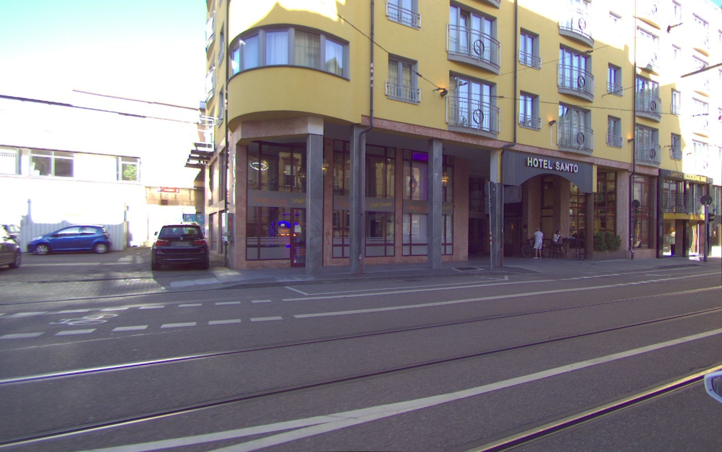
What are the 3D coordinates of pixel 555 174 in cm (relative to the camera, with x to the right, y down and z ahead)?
(1146, -309, 2211)

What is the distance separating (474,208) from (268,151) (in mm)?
14112

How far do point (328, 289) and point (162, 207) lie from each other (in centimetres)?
2349

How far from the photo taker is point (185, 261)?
12913 mm

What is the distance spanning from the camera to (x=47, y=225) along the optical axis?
19.7 meters

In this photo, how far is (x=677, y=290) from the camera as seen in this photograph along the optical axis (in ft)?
31.5

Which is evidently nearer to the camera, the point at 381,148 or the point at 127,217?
the point at 381,148

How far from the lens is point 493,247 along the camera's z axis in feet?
53.4

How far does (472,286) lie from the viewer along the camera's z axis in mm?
10272

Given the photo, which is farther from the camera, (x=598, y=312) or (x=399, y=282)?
(x=399, y=282)

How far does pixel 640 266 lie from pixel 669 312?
11.8 m

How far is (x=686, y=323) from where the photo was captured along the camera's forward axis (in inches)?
242

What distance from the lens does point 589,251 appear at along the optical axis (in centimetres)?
1966

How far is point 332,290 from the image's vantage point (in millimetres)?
9691

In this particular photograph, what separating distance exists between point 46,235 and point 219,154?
9.59 meters

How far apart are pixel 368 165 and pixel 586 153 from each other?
11386 millimetres

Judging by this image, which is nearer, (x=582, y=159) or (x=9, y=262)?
(x=9, y=262)

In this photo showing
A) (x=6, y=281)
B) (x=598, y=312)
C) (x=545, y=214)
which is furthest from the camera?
(x=545, y=214)

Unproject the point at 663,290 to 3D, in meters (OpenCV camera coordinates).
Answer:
(7.98, 1.58, 9.85)

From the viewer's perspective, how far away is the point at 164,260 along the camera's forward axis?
12575mm

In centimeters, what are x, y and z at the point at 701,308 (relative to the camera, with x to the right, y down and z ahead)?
(674, 153, 738)

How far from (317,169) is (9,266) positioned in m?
11.2

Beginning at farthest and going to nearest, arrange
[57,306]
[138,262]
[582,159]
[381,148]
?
[582,159], [381,148], [138,262], [57,306]
